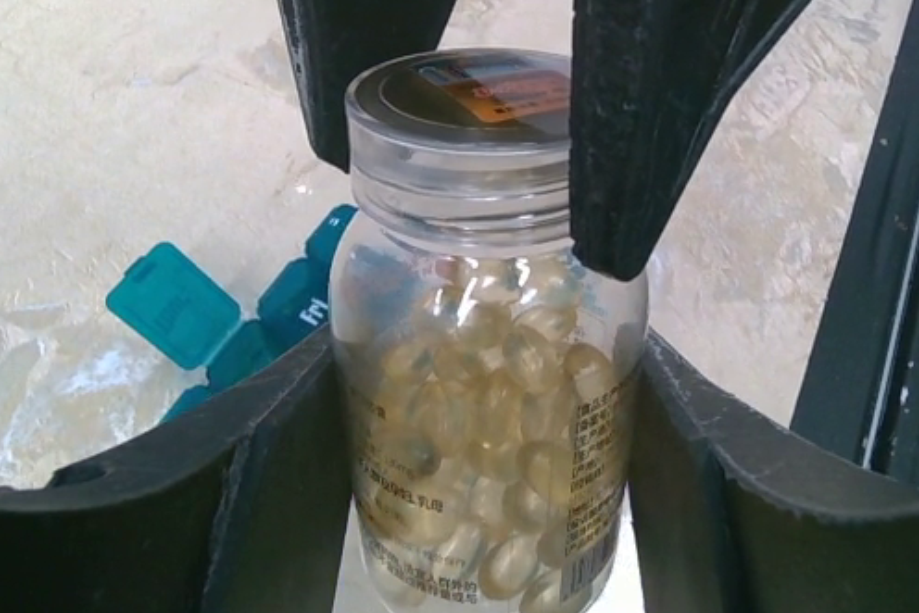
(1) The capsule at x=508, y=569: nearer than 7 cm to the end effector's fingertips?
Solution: Yep.
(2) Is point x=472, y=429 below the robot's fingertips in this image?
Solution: Yep.
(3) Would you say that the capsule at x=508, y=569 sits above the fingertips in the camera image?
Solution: Nope.
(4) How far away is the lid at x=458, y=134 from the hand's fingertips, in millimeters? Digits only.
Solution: 73
